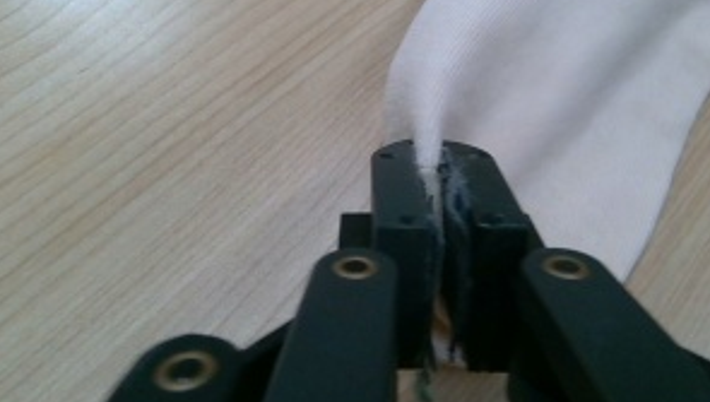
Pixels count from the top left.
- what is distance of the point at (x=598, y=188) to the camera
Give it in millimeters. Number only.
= 108
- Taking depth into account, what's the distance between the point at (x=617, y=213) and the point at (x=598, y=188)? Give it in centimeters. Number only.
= 0.6
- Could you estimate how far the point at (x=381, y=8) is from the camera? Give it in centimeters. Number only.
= 14.9
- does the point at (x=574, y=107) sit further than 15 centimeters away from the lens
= No
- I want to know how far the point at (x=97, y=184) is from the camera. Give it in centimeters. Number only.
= 12.4
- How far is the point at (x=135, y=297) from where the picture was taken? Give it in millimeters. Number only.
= 113
